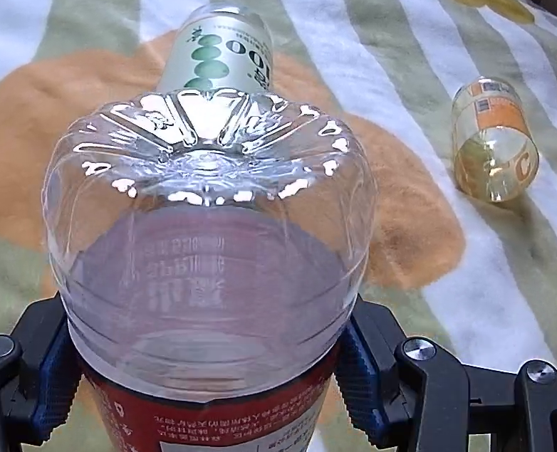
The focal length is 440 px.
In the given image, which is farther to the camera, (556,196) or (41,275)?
(556,196)

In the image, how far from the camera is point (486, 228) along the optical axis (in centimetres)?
25.2

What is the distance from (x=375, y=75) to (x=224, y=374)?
316 millimetres

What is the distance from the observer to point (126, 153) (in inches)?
2.84

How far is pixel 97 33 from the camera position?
0.889ft

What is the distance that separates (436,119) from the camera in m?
0.330

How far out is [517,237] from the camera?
258mm

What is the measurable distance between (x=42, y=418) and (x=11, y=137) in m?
0.180

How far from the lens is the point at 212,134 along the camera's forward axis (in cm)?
7.7

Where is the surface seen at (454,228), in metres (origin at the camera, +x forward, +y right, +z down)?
(0.245, 0.104, 0.004)

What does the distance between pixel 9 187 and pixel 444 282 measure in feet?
0.724

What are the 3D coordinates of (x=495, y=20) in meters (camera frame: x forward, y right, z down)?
(0.481, 0.296, -0.251)

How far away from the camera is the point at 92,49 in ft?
0.850

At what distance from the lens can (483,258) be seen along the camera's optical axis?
234mm

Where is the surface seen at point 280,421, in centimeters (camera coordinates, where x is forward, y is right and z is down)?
(8.4, 0.2, 4.0)

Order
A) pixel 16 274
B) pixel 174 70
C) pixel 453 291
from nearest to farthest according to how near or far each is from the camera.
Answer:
pixel 16 274
pixel 174 70
pixel 453 291

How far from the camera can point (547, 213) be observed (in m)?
0.289

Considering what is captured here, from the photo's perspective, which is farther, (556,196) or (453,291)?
(556,196)

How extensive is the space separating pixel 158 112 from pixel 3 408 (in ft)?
0.210

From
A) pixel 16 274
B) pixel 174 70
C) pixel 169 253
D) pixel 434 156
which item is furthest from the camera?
pixel 434 156

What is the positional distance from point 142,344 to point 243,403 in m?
0.022

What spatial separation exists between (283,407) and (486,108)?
0.254m

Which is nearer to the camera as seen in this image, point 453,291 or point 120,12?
point 453,291
